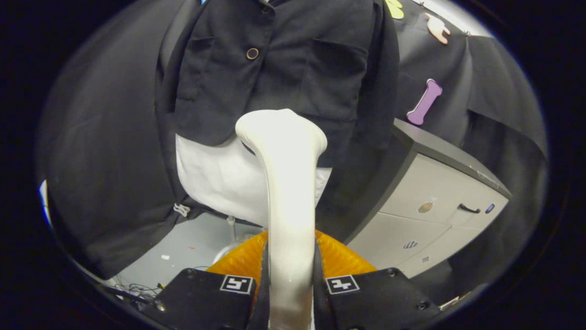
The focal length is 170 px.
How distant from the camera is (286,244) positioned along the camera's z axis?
106 mm

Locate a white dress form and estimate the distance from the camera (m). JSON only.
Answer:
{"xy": [209, 174], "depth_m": 0.328}

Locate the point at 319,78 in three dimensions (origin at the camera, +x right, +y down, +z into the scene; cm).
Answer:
(4.1, -15.6, 23.6)

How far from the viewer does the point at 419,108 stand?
0.66m

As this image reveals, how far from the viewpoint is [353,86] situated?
240mm

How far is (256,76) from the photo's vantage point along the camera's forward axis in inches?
9.50

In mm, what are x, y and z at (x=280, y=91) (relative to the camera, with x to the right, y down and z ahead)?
(-20, -135, 253)

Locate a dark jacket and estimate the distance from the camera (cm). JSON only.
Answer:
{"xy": [290, 59], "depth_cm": 22.5}

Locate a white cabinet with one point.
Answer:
(445,204)

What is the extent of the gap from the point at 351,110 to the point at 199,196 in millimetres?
386

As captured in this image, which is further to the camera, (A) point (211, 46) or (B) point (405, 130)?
(B) point (405, 130)

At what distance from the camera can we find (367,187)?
1.177 ft

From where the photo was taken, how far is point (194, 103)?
262mm

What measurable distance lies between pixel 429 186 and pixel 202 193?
487mm

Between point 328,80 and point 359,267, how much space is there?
27.2 centimetres

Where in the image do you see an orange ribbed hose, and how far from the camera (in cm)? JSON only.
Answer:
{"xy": [337, 261], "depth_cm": 9.1}

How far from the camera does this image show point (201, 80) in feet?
0.80

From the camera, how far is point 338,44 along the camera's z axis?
204mm

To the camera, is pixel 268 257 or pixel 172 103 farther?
pixel 172 103

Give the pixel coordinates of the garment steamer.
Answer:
(286, 182)

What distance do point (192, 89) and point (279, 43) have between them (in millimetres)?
184

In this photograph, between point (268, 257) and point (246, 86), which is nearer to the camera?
point (268, 257)
